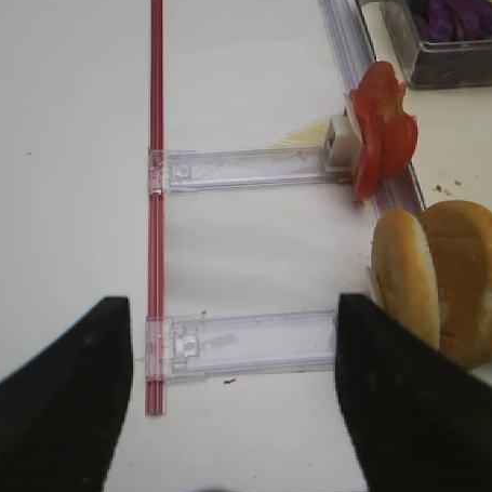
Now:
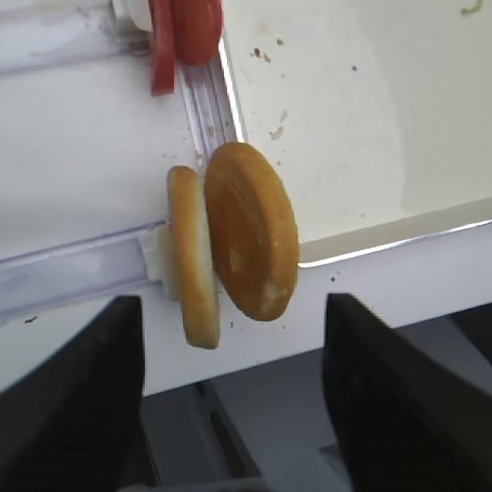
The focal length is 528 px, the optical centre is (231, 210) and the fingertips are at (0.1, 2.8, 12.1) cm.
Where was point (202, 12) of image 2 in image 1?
[402, 131]
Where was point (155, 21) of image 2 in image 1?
[366, 134]
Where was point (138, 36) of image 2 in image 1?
[344, 167]
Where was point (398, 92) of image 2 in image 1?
out of view
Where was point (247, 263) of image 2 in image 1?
[457, 299]
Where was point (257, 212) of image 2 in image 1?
[468, 231]
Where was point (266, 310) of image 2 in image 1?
[485, 331]
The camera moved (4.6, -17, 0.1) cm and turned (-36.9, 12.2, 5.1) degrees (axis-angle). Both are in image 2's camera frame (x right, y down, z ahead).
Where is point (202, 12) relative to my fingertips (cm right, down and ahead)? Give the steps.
Same point in image 1: (402, 131)
Lens distortion: small
Without the rotation = (402, 131) rotated by (36.9, -12.2, -5.1) degrees = (294, -325)
Shift in y = -325 - 12 = -337 px
Pixels from centre = -325 - 210 = -535 px
Depth = (focal length * move down - pixels from centre * move ahead) / shift = (528 * (-17) - (-535) * 0.1) / (-337) = (-8976 - (-53.5)) / (-337) = -8922.5 / (-337) = 26.5 cm
Right of the camera = (x - centre x) * depth / focal length = (202 - 231) * 26.5 / 528 = -1.5 cm
Down from the camera = (y - centre y) * depth / focal length = (12 - 210) * 26.5 / 528 = -9.9 cm
From the fingertips = (right, down, depth) - fingertips = (-1.5, -9.9, 26.5) - (0.1, 2.8, 12.1) = (-1.6, -12.7, 14.4) cm
Between the fingers? no
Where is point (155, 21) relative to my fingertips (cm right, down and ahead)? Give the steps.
Same point in image 1: (366, 134)
Lens distortion: small
Without the rotation = (366, 134) rotated by (36.9, -12.2, -5.1) degrees = (247, -320)
Shift in y = -320 - 21 = -341 px
Pixels from centre = -320 - 210 = -530 px
Depth = (focal length * move down - pixels from centre * move ahead) / shift = (528 * (-17) - (-530) * 0.1) / (-341) = (-8976 - (-53)) / (-341) = -8923 / (-341) = 26.2 cm
Right of the camera = (x - centre x) * depth / focal length = (155 - 231) * 26.2 / 528 = -3.8 cm
Down from the camera = (y - centre y) * depth / focal length = (21 - 210) * 26.2 / 528 = -9.4 cm
From the fingertips = (right, down, depth) - fingertips = (-3.8, -9.4, 26.2) - (0.1, 2.8, 12.1) = (-3.9, -12.2, 14.1) cm
Between the fingers? no
